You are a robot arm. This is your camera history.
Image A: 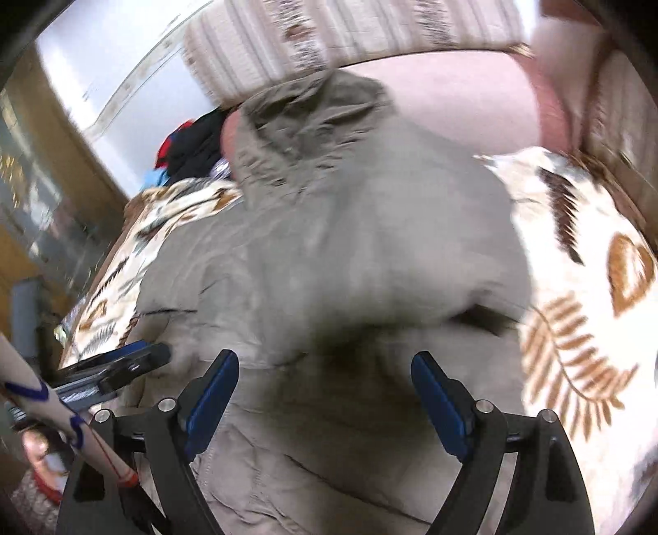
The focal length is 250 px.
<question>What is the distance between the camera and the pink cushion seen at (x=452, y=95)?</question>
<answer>31.5 cm.</answer>
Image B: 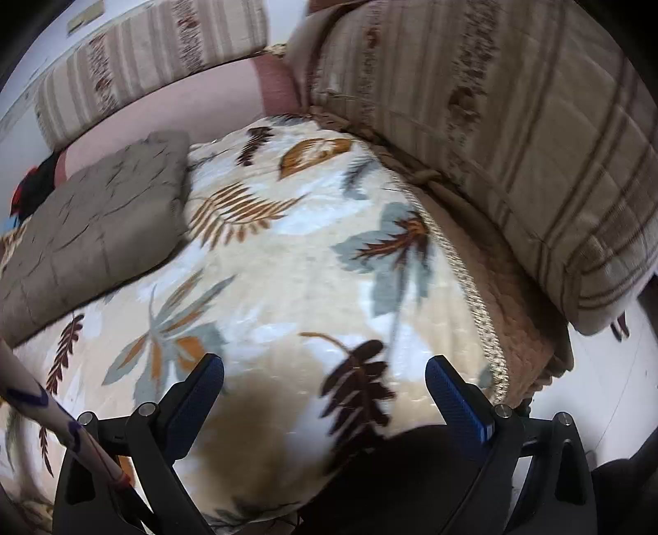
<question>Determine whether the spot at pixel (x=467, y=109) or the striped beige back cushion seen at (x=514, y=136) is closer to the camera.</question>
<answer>The striped beige back cushion seen at (x=514, y=136).</answer>
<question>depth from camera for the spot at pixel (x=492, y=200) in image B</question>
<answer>21.1 cm.</answer>
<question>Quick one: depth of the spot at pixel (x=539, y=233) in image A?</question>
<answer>22.4 cm.</answer>
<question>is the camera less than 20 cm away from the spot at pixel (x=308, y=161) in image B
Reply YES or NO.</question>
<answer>NO.</answer>
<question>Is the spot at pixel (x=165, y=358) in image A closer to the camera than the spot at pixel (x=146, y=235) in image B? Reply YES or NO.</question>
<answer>YES.</answer>
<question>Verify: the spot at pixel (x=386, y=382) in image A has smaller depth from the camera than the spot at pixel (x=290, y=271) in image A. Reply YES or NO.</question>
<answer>YES.</answer>
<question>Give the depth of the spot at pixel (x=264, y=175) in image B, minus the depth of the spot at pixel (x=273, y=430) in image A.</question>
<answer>18.6 cm.</answer>
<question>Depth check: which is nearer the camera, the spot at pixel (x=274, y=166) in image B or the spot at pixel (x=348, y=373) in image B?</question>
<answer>The spot at pixel (x=348, y=373) in image B.</answer>
